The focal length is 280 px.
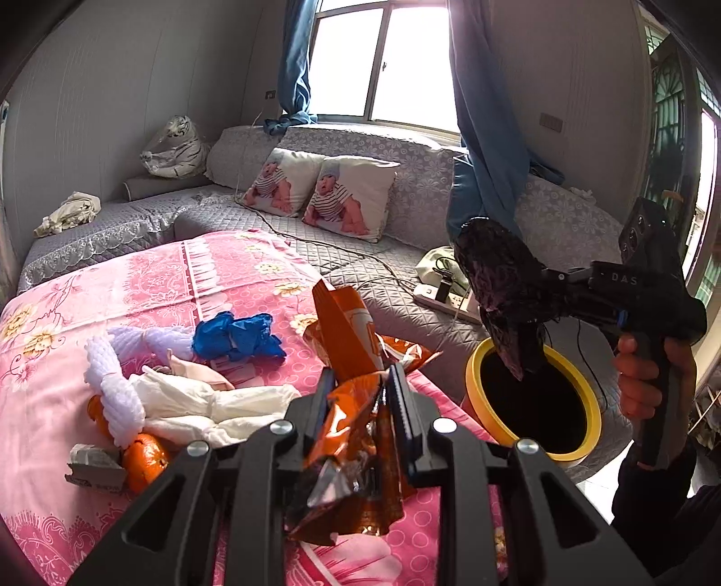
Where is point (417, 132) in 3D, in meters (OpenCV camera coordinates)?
(0.347, -1.065, 1.433)

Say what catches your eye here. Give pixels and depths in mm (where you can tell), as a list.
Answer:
- grey quilted sofa (383, 271)
- small paper scrap (93, 464)
- yellow-rimmed bin (478, 374): 380 mm
- pink floral cloth (189, 280): 410 mm
- crumpled orange snack wrapper (356, 406): 97 mm
- toy tiger (176, 149): 1519 mm

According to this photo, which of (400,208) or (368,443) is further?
(400,208)

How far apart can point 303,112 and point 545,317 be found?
1.96m

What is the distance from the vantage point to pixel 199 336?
0.29 m

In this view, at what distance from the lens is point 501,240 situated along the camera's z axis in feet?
0.71

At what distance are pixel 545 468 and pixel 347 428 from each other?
65 millimetres

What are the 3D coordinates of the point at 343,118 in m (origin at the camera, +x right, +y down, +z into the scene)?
(-0.126, -1.365, 1.678)

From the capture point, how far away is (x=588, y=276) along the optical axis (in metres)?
0.15

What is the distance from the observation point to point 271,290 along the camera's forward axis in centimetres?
40.9

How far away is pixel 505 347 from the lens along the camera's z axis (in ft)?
0.77

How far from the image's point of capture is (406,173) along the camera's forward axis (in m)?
1.17

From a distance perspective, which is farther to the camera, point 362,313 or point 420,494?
point 420,494

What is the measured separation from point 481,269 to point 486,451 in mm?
191

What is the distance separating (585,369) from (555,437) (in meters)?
0.34

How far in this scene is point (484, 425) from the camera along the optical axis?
0.32 meters

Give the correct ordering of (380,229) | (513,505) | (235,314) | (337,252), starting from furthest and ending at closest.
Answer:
(380,229)
(337,252)
(235,314)
(513,505)

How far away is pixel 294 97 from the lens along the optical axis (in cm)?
148.0
